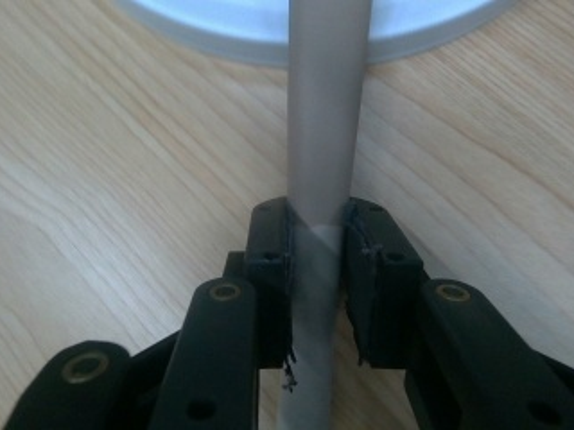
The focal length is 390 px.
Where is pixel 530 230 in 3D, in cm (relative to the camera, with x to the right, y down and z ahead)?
(7.2, 0.5, 11.6)

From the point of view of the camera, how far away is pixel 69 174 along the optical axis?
0.397 ft

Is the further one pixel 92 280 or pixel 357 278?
pixel 92 280

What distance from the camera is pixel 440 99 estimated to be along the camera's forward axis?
12.6 centimetres

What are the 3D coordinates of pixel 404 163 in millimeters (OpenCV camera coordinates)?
(36, -16, 121)

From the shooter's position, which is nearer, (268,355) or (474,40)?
(268,355)

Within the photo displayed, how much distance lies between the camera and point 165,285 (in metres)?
0.114

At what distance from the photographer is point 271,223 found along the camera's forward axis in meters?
0.086

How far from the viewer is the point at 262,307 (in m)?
0.076

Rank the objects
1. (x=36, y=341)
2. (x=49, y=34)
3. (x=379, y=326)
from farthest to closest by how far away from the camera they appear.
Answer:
(x=49, y=34)
(x=36, y=341)
(x=379, y=326)

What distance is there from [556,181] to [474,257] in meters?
0.035

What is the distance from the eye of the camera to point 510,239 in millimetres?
116

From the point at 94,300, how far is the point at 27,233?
30mm

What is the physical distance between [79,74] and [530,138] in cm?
14.7

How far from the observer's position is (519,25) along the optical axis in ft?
0.429

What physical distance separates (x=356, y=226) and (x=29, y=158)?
10.6 centimetres

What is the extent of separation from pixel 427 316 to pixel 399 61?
0.300ft

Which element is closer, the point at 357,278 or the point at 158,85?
the point at 357,278

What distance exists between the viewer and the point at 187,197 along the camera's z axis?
0.119 metres

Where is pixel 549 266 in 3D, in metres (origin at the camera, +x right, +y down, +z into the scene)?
(0.076, 0.015, 0.114)

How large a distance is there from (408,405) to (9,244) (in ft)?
0.412

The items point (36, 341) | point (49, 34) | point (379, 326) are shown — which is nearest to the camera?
point (379, 326)

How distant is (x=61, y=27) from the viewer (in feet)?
0.435
